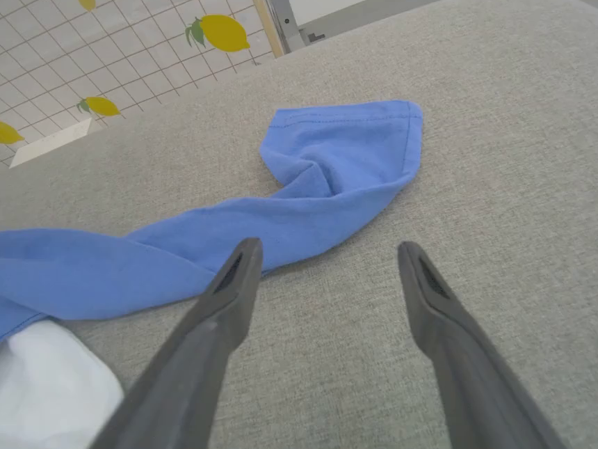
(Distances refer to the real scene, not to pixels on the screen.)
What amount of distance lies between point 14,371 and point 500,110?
12.18 inches

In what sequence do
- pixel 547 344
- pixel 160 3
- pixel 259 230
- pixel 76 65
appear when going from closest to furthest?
1. pixel 547 344
2. pixel 259 230
3. pixel 160 3
4. pixel 76 65

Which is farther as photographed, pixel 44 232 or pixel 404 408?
pixel 44 232

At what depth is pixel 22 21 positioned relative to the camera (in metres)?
0.647

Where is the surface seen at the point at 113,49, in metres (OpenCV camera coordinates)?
(-0.384, -0.365, 0.717)

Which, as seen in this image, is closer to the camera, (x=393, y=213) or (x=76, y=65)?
(x=393, y=213)

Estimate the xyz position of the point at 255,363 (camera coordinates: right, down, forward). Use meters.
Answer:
(-0.019, 0.062, 0.156)

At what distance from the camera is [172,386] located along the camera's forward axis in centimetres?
6.5

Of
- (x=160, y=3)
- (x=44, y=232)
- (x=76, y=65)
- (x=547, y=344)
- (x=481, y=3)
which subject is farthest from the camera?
(x=76, y=65)

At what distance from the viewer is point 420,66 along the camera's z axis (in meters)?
0.246

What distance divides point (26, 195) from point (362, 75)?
0.296 metres

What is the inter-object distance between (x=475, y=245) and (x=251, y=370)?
0.119 meters

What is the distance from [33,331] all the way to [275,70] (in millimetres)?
260

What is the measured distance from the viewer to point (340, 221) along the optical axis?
17.1cm

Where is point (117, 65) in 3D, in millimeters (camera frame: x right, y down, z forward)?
(-390, -342, 745)

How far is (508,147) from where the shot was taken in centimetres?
18.6

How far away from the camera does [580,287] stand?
140 millimetres

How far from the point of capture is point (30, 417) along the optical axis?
0.542 ft

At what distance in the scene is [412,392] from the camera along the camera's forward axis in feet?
0.440

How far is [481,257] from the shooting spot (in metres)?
0.156

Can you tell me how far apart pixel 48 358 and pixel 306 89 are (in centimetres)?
23.7

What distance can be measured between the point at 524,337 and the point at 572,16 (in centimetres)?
26.2

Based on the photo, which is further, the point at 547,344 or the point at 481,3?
the point at 481,3
